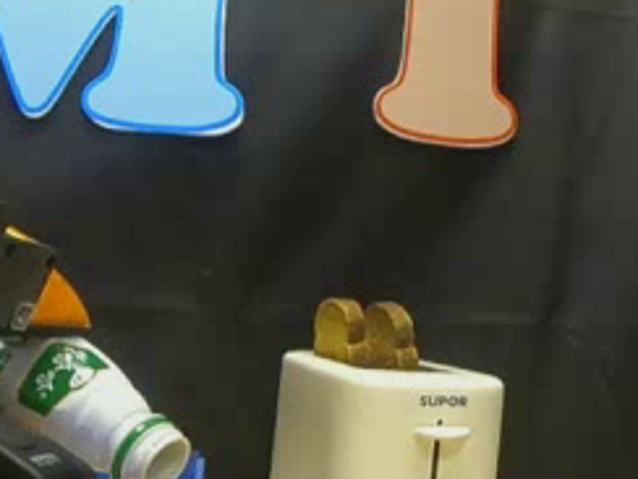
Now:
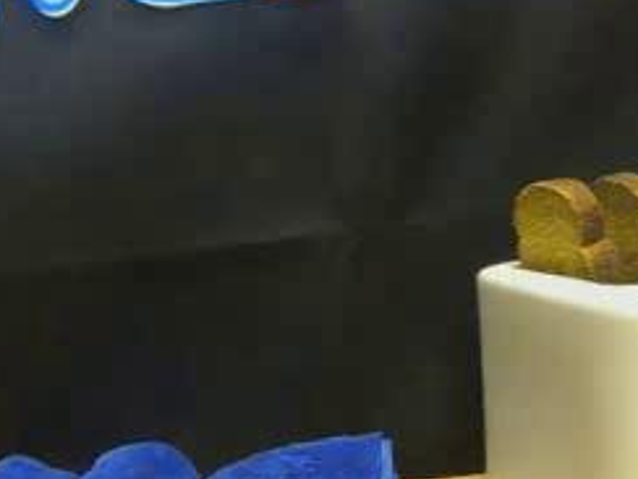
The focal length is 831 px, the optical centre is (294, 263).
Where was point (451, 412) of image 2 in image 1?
[253, 449]
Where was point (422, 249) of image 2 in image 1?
[249, 334]
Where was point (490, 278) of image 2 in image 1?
[290, 358]
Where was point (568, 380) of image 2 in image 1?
[319, 426]
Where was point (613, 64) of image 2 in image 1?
[416, 222]
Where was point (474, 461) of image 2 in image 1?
out of view
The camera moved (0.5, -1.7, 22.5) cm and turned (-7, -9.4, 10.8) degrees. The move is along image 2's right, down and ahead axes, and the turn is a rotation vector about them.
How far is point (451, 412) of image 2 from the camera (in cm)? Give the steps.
Same point in image 1: (253, 449)
Lens distortion: too large to triangulate
Depth by eye ≈ 55.6 cm
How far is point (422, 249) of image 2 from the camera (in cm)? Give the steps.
Same point in image 1: (249, 334)
Lens distortion: too large to triangulate
Depth by eye ≈ 54.4 cm
